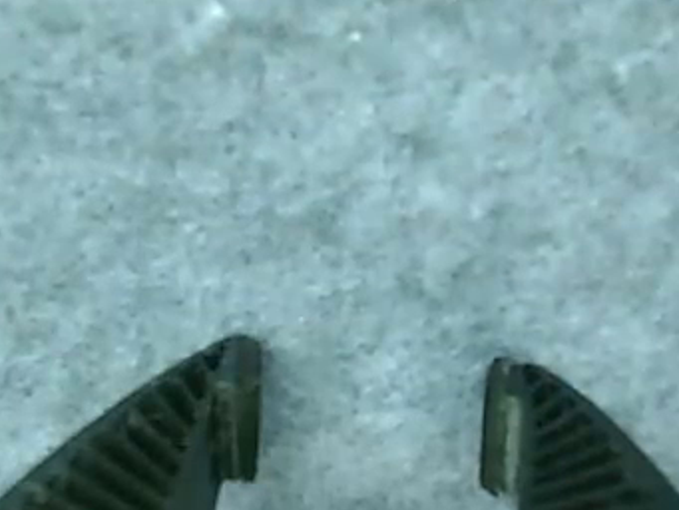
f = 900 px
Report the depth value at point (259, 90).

0.105 metres

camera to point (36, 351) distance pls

0.120 metres

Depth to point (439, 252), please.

0.114 metres

